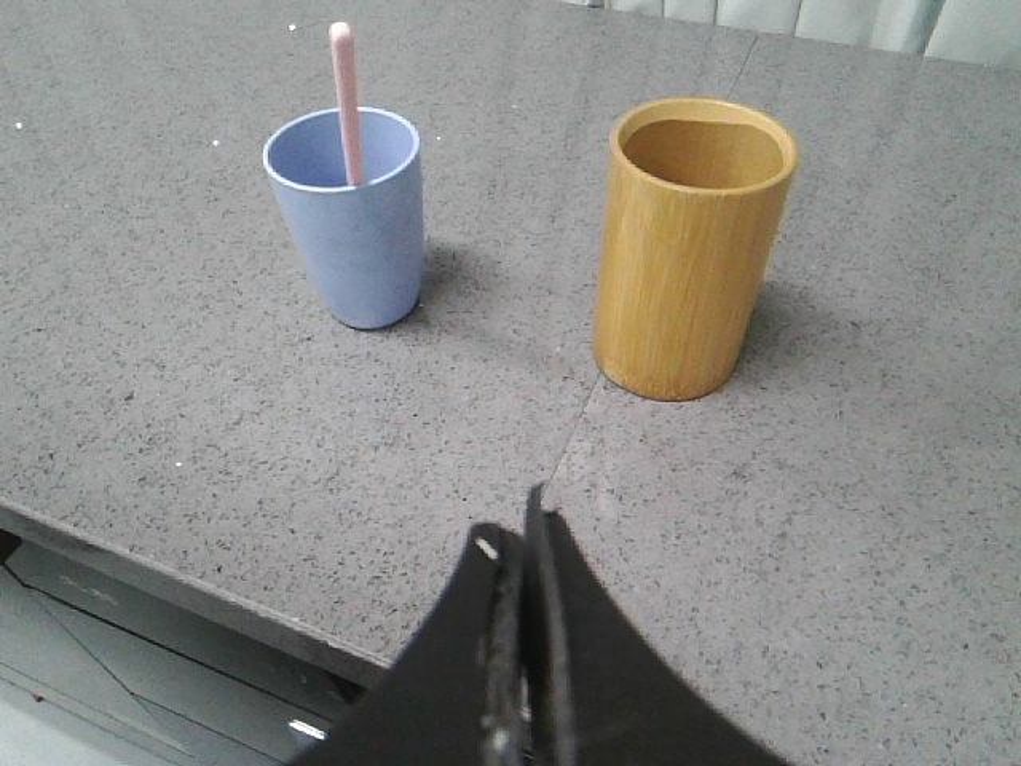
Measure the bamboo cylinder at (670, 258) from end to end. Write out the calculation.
Real size ≈ 14.7 cm
Edges: (632, 389), (717, 101)
Size in the image = √((717 − 632)² + (389 − 101)²) = 300 px
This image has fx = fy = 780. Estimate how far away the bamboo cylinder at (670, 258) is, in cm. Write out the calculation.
Depth = focal length × real size ÷ size in the image = 780 × 14.7 ÷ 300 = 38.2 cm
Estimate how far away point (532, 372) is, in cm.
43.4
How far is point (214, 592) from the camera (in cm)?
34.7
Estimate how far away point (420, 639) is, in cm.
8.2
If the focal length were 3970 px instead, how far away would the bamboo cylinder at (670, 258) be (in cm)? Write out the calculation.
Depth = focal length × real size ÷ size in the image = 3970 × 14.7 ÷ 300 = 194.5 cm
